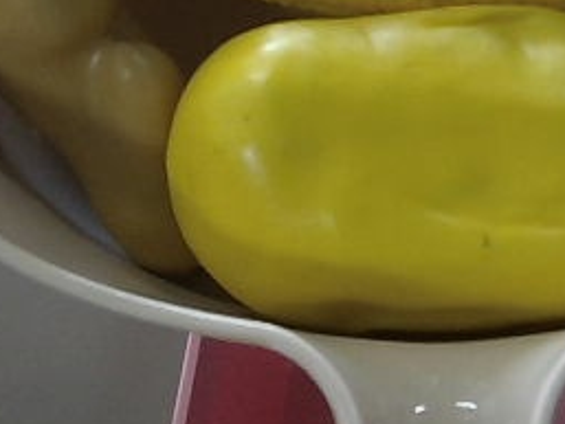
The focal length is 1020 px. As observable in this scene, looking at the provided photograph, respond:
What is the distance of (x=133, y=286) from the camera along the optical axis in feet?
0.527

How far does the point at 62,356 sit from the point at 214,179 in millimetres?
260

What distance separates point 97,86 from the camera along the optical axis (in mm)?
174

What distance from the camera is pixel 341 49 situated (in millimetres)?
160

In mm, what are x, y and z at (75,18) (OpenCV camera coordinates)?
(-34, -32, 170)

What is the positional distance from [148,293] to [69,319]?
10.19 inches

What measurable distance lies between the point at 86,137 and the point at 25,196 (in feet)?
0.048

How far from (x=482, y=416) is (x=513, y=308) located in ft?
0.095

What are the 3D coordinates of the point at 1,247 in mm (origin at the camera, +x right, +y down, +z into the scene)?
(-40, 5, 153)

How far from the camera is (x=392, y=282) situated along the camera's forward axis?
15.8cm

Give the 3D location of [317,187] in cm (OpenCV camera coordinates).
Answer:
(0.5, -0.4, 15.6)

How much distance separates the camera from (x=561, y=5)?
0.170 m

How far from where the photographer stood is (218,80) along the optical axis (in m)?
0.162

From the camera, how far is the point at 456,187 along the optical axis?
0.156 metres

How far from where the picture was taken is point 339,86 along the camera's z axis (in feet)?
0.516

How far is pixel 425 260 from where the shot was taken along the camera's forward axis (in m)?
0.156
